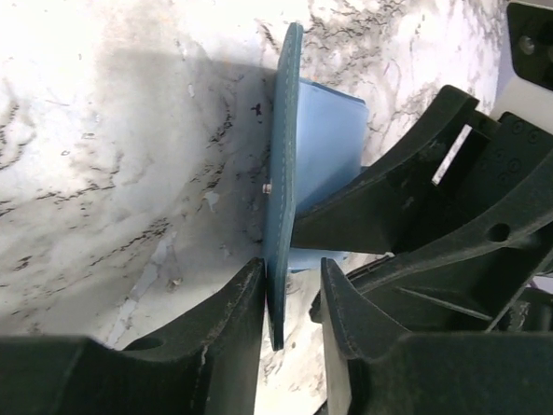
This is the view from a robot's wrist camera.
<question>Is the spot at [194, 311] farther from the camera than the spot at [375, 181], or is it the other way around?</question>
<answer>The spot at [375, 181].</answer>
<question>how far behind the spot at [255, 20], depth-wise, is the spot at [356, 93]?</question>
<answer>8.1 centimetres.</answer>
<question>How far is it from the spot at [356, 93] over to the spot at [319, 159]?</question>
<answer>7.3 centimetres.</answer>
